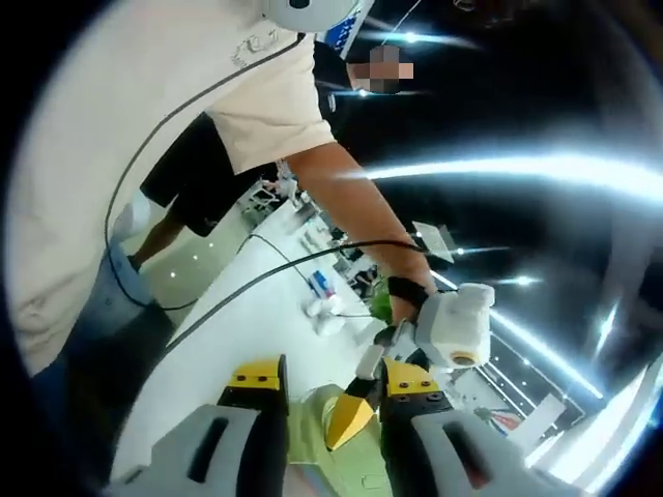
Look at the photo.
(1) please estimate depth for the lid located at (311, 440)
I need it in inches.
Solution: 4.5
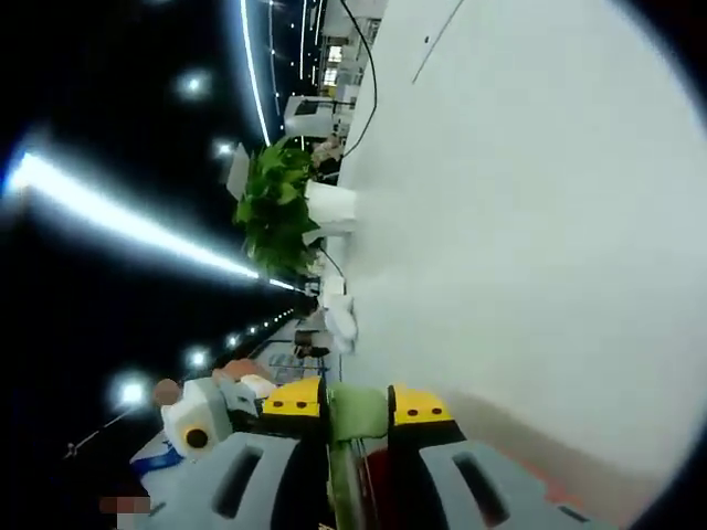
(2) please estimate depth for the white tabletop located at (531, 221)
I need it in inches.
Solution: 3.1
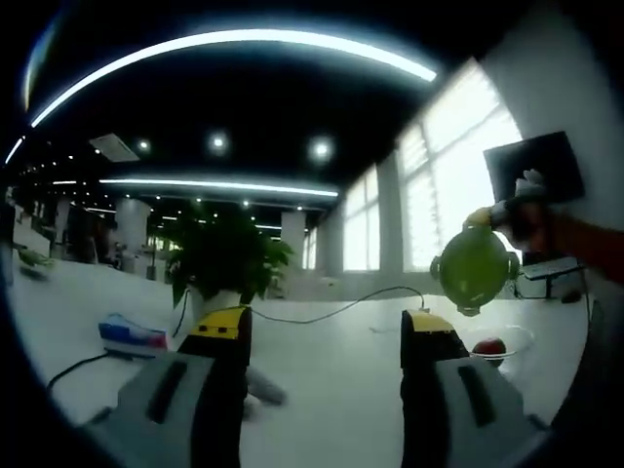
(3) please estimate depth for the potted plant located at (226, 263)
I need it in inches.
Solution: 15.8
